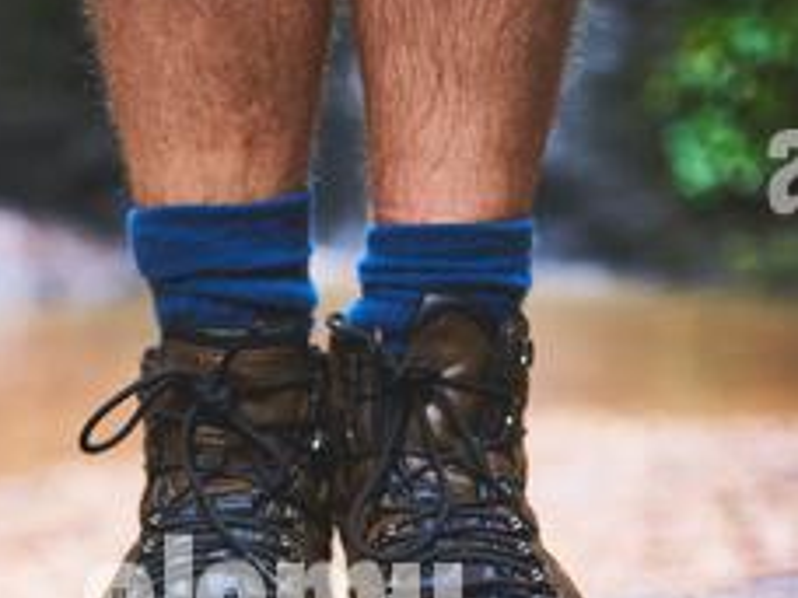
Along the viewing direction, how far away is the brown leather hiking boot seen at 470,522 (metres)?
1.194 metres
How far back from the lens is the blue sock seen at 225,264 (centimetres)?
121.5 centimetres
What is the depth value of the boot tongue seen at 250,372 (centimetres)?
122.3 centimetres
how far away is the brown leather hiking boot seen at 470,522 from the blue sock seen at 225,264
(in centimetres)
16.4 centimetres
